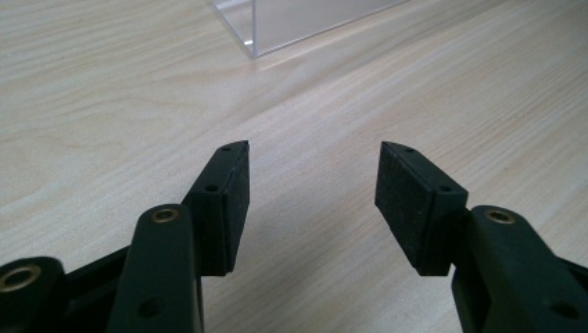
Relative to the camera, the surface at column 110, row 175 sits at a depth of 0.128 m.
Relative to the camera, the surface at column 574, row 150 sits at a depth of 0.163 m.
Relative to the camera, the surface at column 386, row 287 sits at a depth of 0.120 m.
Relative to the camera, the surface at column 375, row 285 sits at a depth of 0.120 m.
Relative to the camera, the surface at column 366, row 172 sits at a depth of 0.142 m.
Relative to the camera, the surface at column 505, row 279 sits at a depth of 0.050 m.
